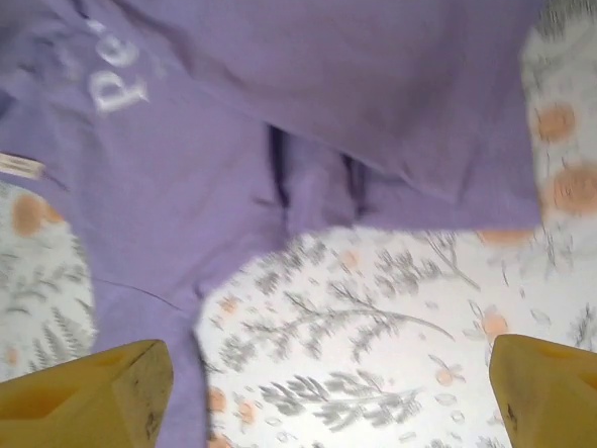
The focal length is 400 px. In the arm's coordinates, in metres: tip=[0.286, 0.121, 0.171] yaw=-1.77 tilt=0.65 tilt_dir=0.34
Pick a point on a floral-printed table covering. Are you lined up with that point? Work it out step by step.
Floral-printed table covering: at (349, 339)
Where the gripper would land, going straight down: (424, 289)
Error right in the image ≈ -0.048 m
Error up in the image ≈ -0.032 m
Image right, in the arm's axes = (cos(yaw), sin(yaw)) = (cos(-1.77), sin(-1.77)) = (-0.198, -0.980)
Image up, in the arm's axes = (-sin(yaw), cos(yaw)) = (0.980, -0.198)
Move = error right × image right + error up × image up = -0.048 × (-0.198, -0.980) + (-0.032) × (0.980, -0.198) = (-0.022, 0.053) m
Goal = tip + move = (0.286, 0.121) + (-0.022, 0.053) = (0.264, 0.174) m
Length of the move = √((-0.022)² + 0.053²) = 0.057 m
Lined up (within 0.02 m)? 0.057 ≥ 0.02, so no
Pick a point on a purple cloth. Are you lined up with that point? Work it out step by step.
Purple cloth: at (146, 74)
Where the gripper would land, going straight down: (424, 289)
Error right in the image ≈ -0.212 m
Error up in the image ≈ 0.170 m
Image right, in the arm's axes = (cos(yaw), sin(yaw)) = (cos(-1.77), sin(-1.77)) = (-0.198, -0.980)
Image up, in the arm's axes = (-sin(yaw), cos(yaw)) = (0.980, -0.198)
Move = error right × image right + error up × image up = -0.212 × (-0.198, -0.980) + 0.170 × (0.980, -0.198) = (0.209, 0.174) m
Goal = tip + move = (0.286, 0.121) + (0.209, 0.174) = (0.495, 0.295) m
Length of the move = √(0.209² + 0.174²) = 0.272 m
Lined up (within 0.02 m)? 0.272 ≥ 0.02, so no
